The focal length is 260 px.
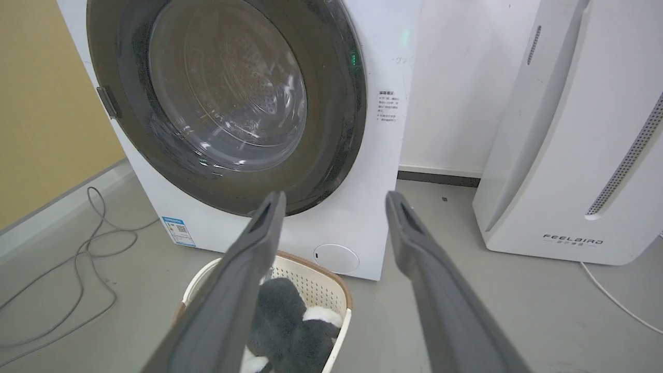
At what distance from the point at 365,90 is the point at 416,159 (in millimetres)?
685

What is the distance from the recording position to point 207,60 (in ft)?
1.462

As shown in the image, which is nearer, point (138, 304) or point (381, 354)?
point (381, 354)

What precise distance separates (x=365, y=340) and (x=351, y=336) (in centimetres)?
3.2

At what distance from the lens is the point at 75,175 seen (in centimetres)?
91.8

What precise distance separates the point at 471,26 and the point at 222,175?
2.525ft

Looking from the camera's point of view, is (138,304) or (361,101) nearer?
(361,101)

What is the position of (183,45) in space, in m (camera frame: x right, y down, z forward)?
(-0.256, -0.239, 0.429)

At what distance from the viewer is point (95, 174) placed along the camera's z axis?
0.989 metres

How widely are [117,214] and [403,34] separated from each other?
1102mm

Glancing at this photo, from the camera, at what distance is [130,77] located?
0.441m

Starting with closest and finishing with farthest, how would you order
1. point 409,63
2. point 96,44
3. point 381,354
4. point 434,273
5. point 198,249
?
1. point 434,273
2. point 409,63
3. point 96,44
4. point 381,354
5. point 198,249

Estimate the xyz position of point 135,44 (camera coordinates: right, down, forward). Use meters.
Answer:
(-0.329, -0.234, 0.413)

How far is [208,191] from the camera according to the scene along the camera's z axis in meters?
0.530

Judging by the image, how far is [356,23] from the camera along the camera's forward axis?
331 mm

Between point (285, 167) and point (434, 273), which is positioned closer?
point (434, 273)

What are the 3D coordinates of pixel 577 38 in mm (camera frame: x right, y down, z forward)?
(419, -249, 411)

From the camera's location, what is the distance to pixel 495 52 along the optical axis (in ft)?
2.378

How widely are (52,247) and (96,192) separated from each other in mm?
296

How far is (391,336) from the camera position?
0.554 m

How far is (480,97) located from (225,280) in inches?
36.78

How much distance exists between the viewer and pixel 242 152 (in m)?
0.538

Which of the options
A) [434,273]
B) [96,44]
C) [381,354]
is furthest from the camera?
[381,354]
